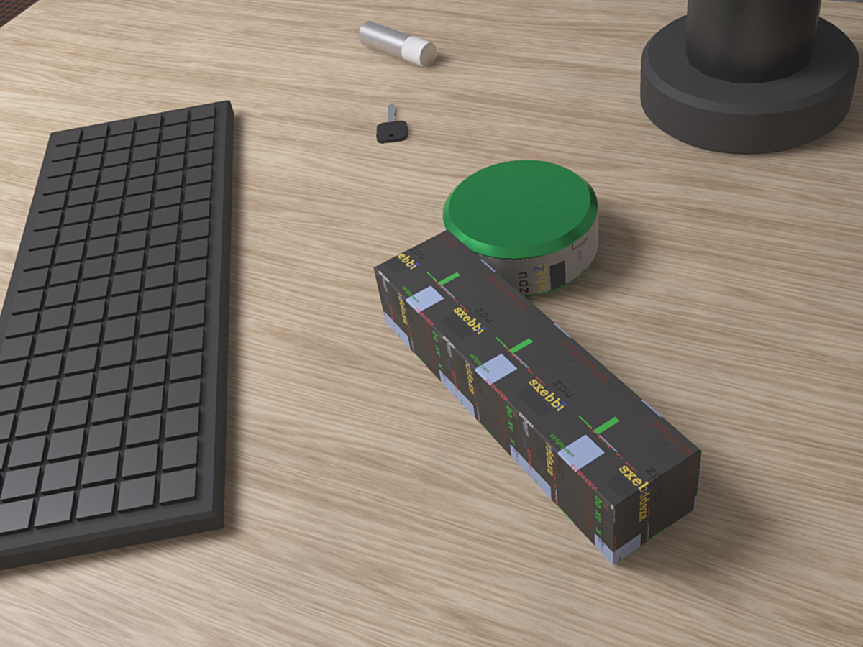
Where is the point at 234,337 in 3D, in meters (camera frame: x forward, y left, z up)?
(0.530, 0.108, -0.008)

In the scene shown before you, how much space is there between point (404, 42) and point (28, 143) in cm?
28.4

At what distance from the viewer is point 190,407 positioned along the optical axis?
0.478 meters

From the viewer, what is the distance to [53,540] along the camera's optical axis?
431 millimetres

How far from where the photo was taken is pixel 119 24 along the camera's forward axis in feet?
2.708

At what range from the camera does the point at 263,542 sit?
1.420 ft

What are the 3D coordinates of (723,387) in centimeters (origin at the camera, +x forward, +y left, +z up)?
(46.2, -14.0, -3.1)

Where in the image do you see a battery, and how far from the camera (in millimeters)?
[398, 44], 709 millimeters

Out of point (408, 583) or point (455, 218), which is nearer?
point (408, 583)

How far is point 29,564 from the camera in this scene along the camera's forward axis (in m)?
0.438

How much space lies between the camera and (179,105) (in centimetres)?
71.6

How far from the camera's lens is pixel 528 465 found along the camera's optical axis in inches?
17.06

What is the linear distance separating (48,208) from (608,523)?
0.416 m

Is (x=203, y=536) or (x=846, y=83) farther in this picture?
(x=846, y=83)

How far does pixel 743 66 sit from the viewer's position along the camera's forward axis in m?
0.573

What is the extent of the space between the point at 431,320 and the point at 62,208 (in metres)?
0.287

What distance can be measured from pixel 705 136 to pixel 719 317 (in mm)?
144

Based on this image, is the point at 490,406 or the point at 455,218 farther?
the point at 455,218

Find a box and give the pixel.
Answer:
[541,396]
